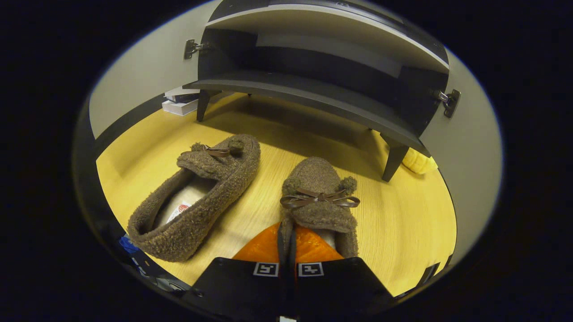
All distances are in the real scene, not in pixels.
Operator: how far between point [263, 217] and point [250, 146]
Robot: Roughly 4.2 in.
Operator: how far between point [402, 201] and point [196, 222]
Robot: Roughly 13.4 in.
Operator: how far between point [283, 72] and point [247, 227]
Robot: Roughly 18.5 in.
